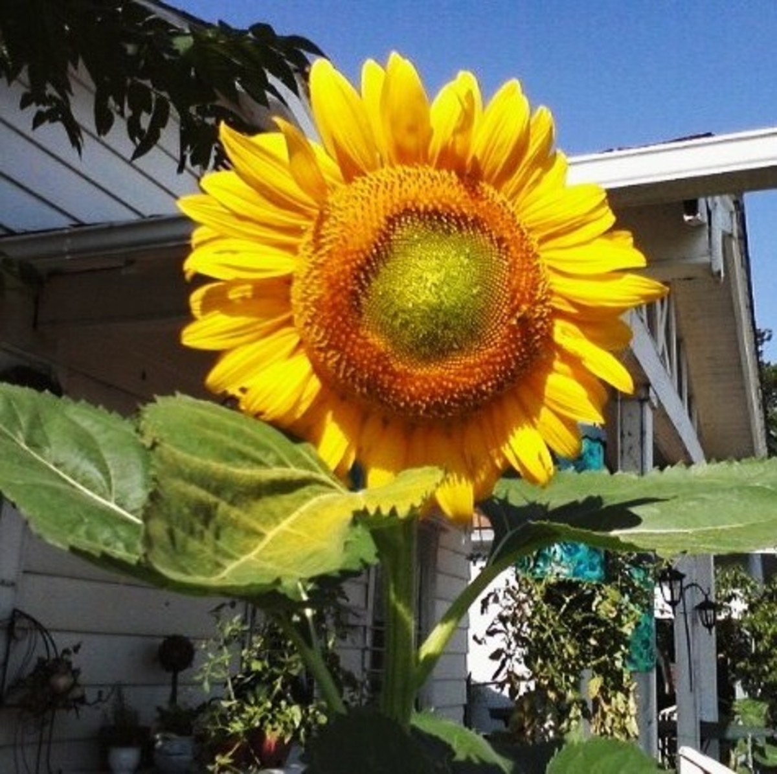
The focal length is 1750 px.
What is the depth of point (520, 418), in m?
0.989
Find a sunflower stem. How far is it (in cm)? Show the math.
Location: (399, 616)
Edge pixels: (397, 520), (403, 725)
Apparent size = sqrt((403 - 397)^2 + (725 - 520)^2) = 205 px
Real size ≈ 12.1 cm
Distance from the camera = focal length * real size / apparent size = 1750 * 12.1 / 205 = 103.3 cm
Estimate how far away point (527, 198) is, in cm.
100.7
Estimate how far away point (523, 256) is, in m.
0.981
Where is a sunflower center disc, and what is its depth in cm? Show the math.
Location: (419, 295)
Edge pixels: (312, 227), (531, 362)
Apparent size = sqrt((531 - 312)^2 + (362 - 227)^2) = 257 px
Real size ≈ 14.1 cm
Distance from the camera = focal length * real size / apparent size = 1750 * 14.1 / 257 = 96.0 cm
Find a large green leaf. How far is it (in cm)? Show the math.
Location: (253, 502)
Edge pixels: (155, 477), (421, 504)
Apparent size = sqrt((421 - 155)^2 + (504 - 477)^2) = 267 px
Real size ≈ 12.7 cm
Distance from the camera = focal length * real size / apparent size = 1750 * 12.7 / 267 = 83.2 cm
